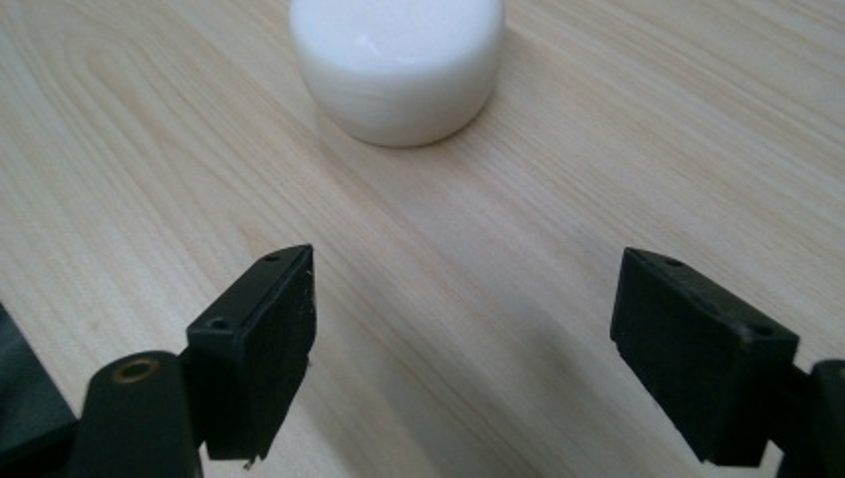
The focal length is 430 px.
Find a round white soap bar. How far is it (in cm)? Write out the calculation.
Pixel: (397, 56)
Endpoints: (301, 72), (495, 72)
Size in the image = 495 - 301 = 194 px
Physical size: about 5.7 cm
Distance = focal length * physical size / size in the image = 430 * 5.7 / 194 = 12.6 cm
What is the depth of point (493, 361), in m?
0.122
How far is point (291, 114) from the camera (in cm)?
15.4
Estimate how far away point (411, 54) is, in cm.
11.7
